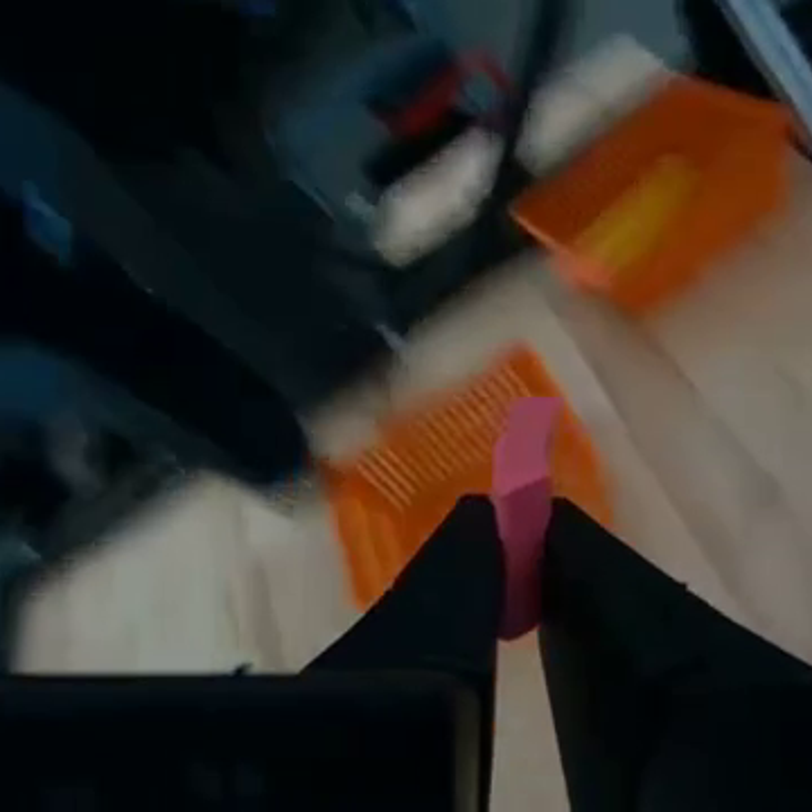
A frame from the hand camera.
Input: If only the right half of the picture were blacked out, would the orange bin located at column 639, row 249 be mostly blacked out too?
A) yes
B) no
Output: A
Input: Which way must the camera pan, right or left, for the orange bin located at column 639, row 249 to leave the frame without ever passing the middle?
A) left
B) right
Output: A
